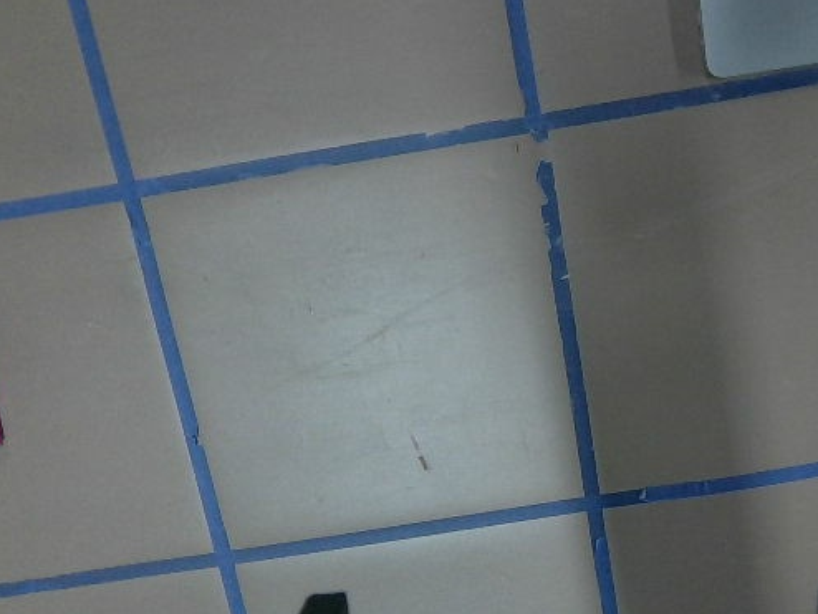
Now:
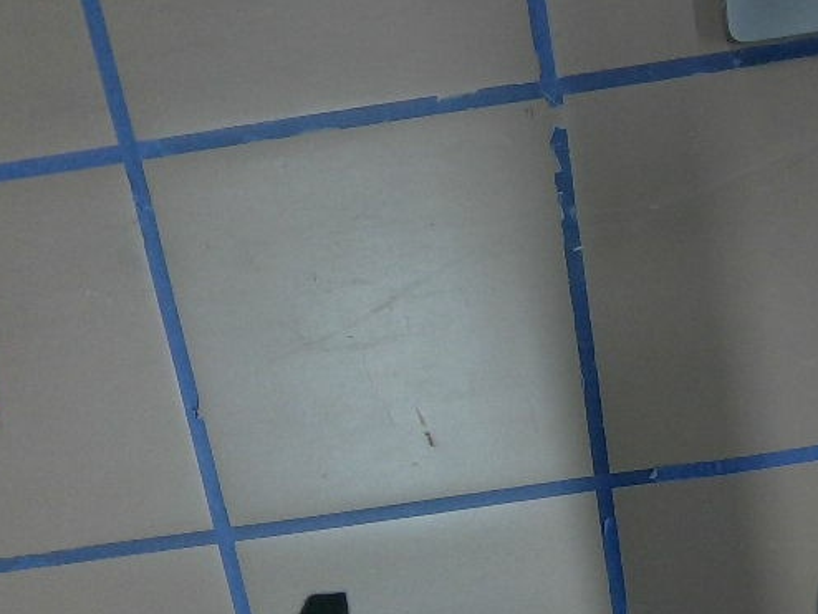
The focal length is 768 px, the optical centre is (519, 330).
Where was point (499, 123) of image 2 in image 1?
[486, 157]
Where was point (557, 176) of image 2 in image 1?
[543, 208]
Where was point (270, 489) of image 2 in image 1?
[269, 513]
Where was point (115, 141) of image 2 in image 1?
[114, 180]
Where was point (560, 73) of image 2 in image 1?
[544, 109]
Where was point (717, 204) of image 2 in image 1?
[700, 232]
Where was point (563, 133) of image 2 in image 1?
[549, 166]
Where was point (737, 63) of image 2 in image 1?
[717, 97]
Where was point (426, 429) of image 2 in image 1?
[420, 453]
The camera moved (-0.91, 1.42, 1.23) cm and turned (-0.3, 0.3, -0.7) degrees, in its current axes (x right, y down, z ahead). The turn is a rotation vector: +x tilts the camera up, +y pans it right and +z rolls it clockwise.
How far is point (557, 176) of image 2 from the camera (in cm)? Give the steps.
In image 1: (543, 208)
Lens distortion: small
Corrected for the turn = (543, 208) rotated by (0.3, -0.3, 0.7) degrees = (541, 204)
Shift in y = 204 - 176 = 28 px
Pixels from centre = 204 - 330 = -126 px
Depth = (focal length · move down - pixels from centre · move ahead) / shift = (768 · 1.42 - (-126) · 1.23) / 28 = (1090.56 - (-154.98)) / 28 = 1245.54 / 28 = 44.5 cm
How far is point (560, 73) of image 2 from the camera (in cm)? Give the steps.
In image 1: (544, 109)
Lens distortion: small
Corrected for the turn = (544, 109) rotated by (0.3, -0.3, 0.7) degrees = (543, 105)
Shift in y = 105 - 73 = 32 px
Pixels from centre = 105 - 330 = -225 px
Depth = (focal length · move down - pixels from centre · move ahead) / shift = (768 · 1.42 - (-225) · 1.23) / 32 = (1090.56 - (-276.75)) / 32 = 1367.31 / 32 = 42.7 cm
